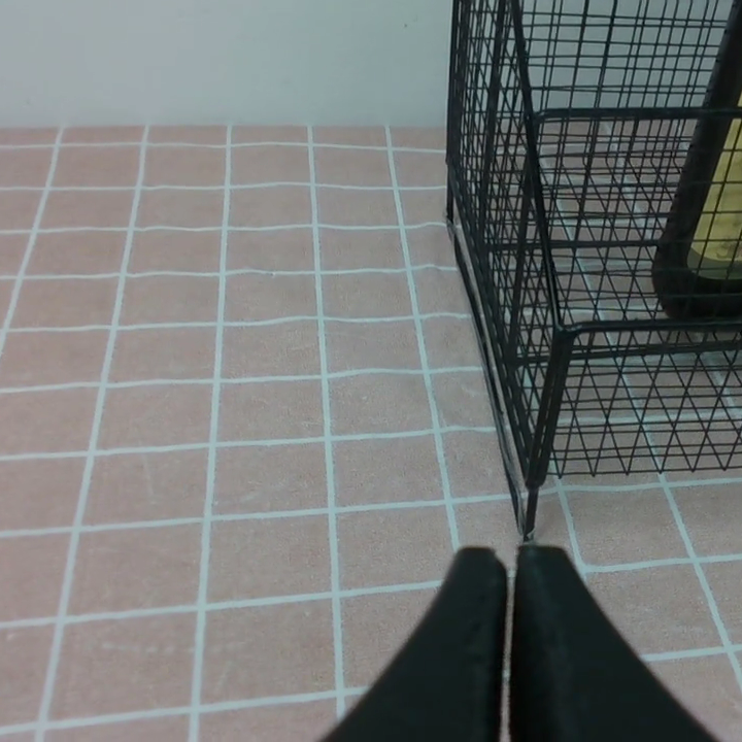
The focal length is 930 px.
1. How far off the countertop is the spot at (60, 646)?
Its height is 0.0 cm.
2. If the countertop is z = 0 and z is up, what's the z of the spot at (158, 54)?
It's 4.7 cm up.
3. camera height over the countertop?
It's 30.7 cm up.
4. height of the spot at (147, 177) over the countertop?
Its height is 0.0 cm.
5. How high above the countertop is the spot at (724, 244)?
It's 8.8 cm up.
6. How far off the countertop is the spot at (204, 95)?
It's 2.1 cm up.
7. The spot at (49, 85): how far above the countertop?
It's 2.8 cm up.
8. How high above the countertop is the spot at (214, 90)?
Its height is 2.4 cm.
